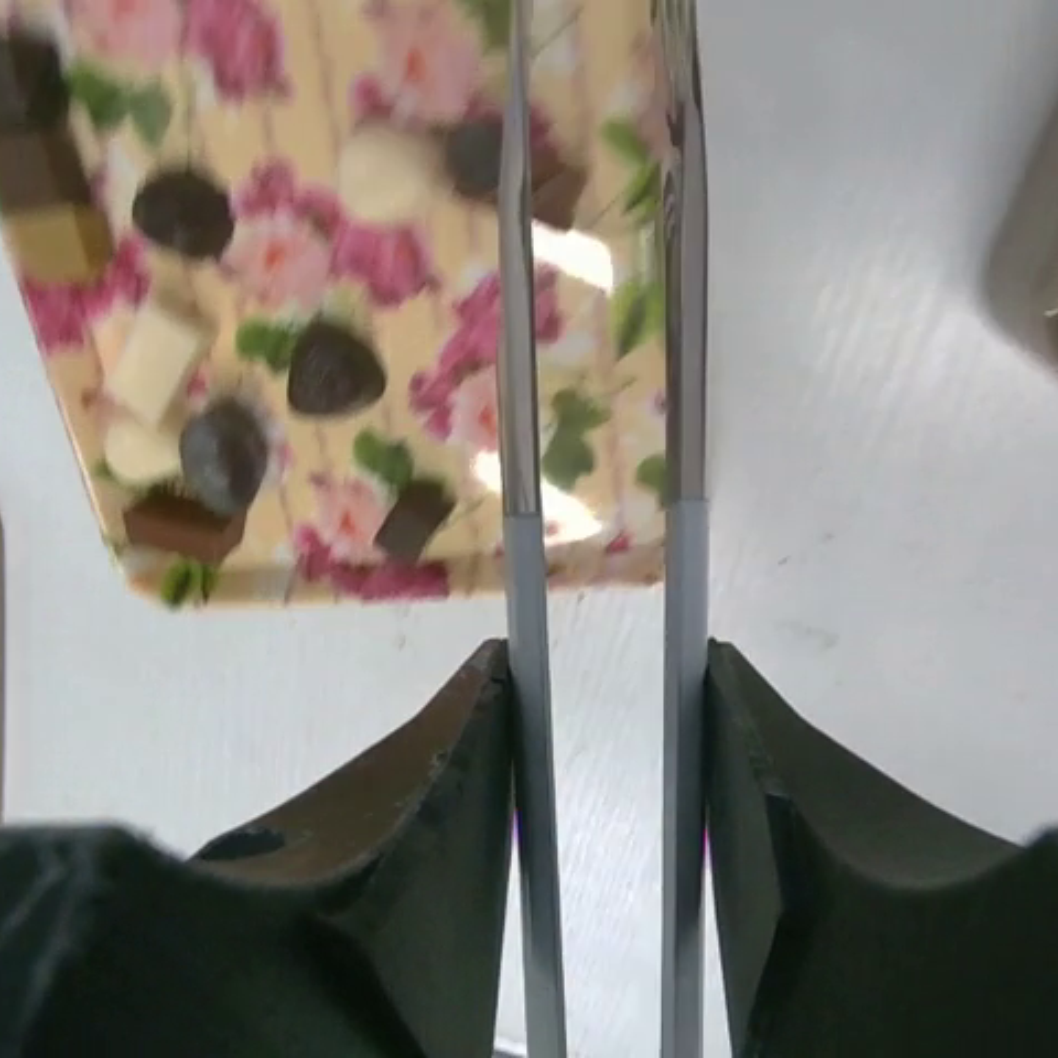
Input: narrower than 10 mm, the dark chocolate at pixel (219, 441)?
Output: no
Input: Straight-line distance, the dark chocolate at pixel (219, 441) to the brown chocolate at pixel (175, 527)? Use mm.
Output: 38 mm
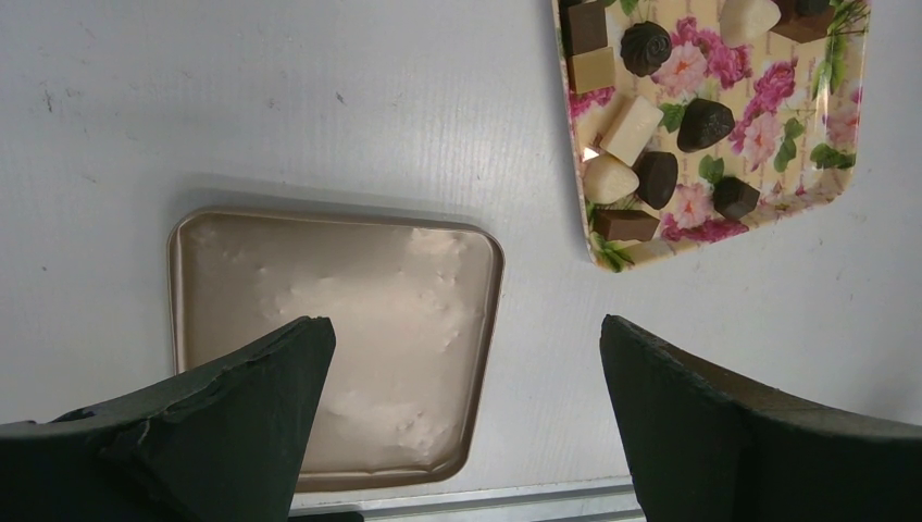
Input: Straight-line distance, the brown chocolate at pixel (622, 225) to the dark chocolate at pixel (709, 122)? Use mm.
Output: 82 mm
